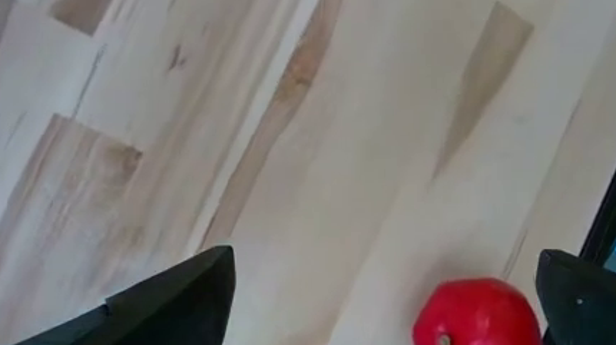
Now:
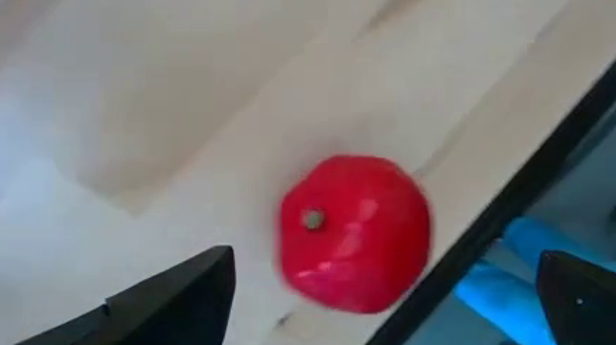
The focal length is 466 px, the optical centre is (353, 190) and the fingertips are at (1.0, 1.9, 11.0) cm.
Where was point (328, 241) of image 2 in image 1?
out of view
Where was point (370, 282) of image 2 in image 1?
out of view
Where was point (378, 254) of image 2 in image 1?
out of view
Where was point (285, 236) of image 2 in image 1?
out of view
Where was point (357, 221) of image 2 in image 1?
[478, 336]
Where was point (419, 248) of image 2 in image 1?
[531, 342]
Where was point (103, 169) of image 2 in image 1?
[281, 343]
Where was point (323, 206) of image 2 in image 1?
[448, 330]
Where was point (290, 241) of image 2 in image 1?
out of view
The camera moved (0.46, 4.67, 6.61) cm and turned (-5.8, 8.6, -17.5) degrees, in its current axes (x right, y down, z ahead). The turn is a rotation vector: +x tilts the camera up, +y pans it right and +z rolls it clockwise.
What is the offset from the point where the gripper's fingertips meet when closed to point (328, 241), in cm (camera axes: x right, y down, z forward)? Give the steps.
In image 1: out of view, so can't triangulate
Depth ≈ 17.4 cm
Right of the camera = (x − centre x) × depth / focal length = (328 − 353) × 17.4 / 466 = -0.9 cm
Down from the camera = (y − centre y) × depth / focal length = (241 − 190) × 17.4 / 466 = 1.9 cm
From the fingertips = (right, down, depth) − fingertips = (-0.9, 1.9, 17.4) − (1.0, 1.9, 11.0) = (-1.9, 0.0, 6.4) cm
Between the fingers? no
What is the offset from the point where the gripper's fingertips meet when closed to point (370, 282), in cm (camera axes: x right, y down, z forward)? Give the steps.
In image 1: out of view, so can't triangulate
Depth ≈ 17.3 cm
Right of the camera = (x − centre x) × depth / focal length = (370 − 353) × 17.3 / 466 = 0.6 cm
Down from the camera = (y − centre y) × depth / focal length = (282 − 190) × 17.3 / 466 = 3.4 cm
From the fingertips = (right, down, depth) − fingertips = (0.6, 3.4, 17.3) − (1.0, 1.9, 11.0) = (-0.4, 1.5, 6.3) cm
Between the fingers? no
